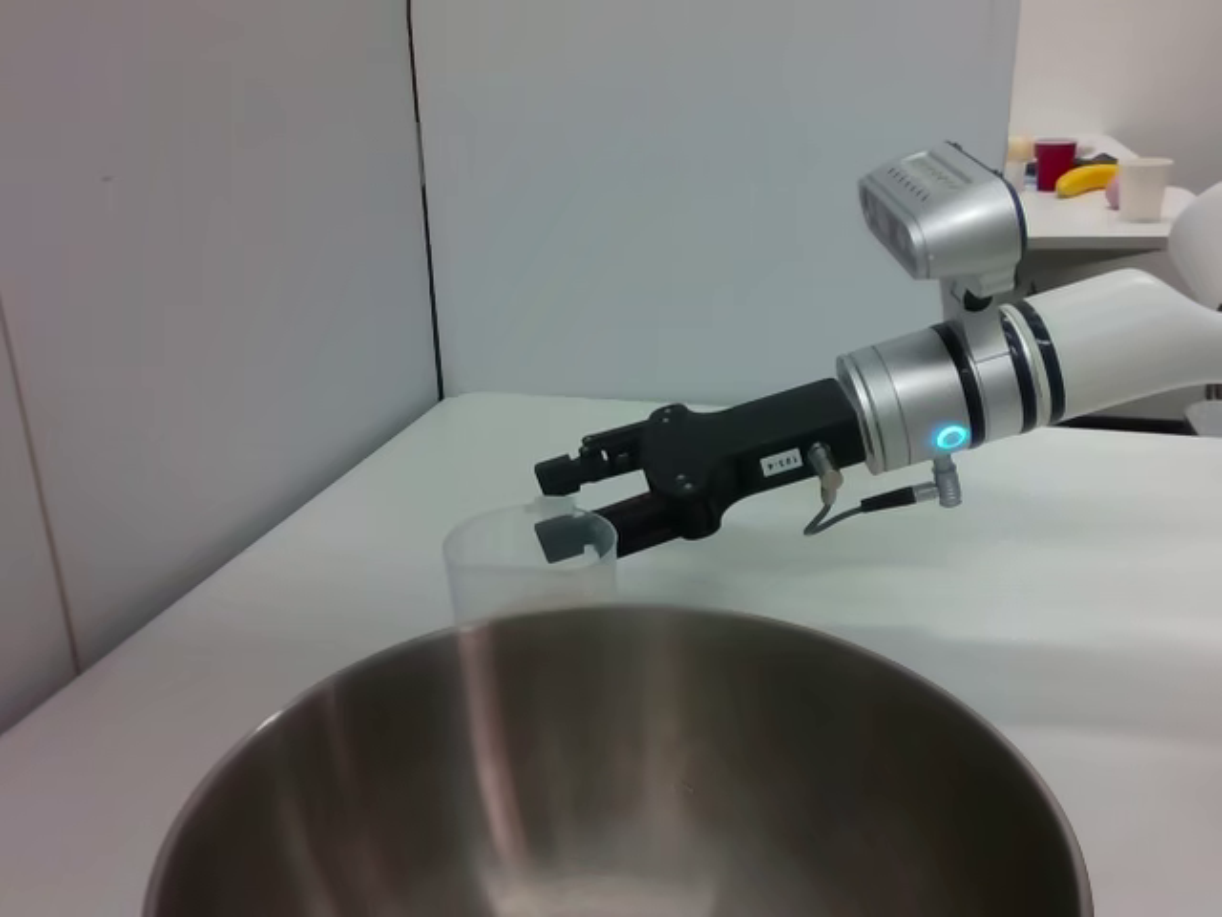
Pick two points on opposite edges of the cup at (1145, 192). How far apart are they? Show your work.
True span ≈ 8.4 cm
Edge pixels: (1145, 159), (1145, 220)
Span in pixels = 220 - 159 = 61 px
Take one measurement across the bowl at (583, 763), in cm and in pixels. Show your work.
True span ≈ 21.2 cm
Edge pixels: (224, 762), (1024, 762)
Span in pixels = 1024 - 224 = 800 px
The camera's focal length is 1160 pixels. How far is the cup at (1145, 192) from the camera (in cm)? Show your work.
Distance from the camera = focal length × true span / span in pixels = 1160 × 8.4 / 61 = 159.7 cm
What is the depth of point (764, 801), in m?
0.37
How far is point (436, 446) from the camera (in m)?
0.79
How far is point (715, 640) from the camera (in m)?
0.39
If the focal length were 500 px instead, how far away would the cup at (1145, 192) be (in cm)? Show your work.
Distance from the camera = focal length × true span / span in pixels = 500 × 8.4 / 61 = 68.9 cm
